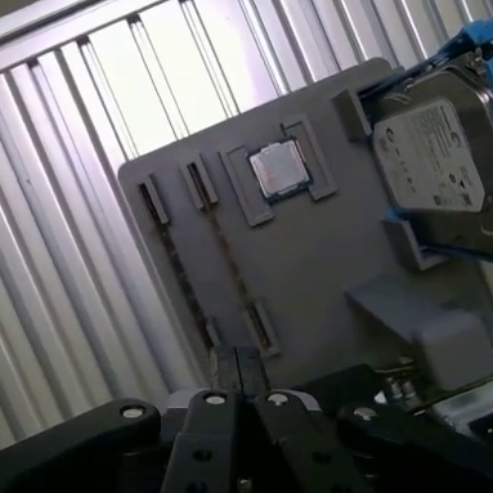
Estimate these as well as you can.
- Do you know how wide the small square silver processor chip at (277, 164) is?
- My estimate is 3.4 centimeters.
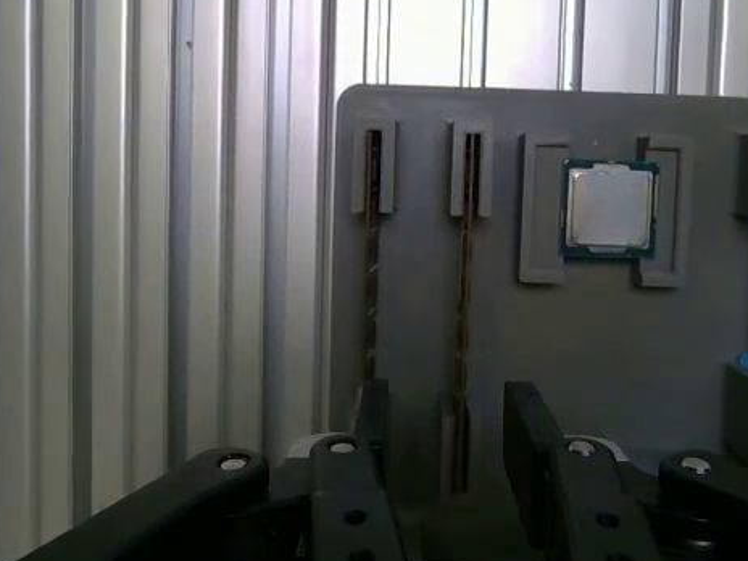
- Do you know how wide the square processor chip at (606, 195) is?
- My estimate is 3.5 centimeters.
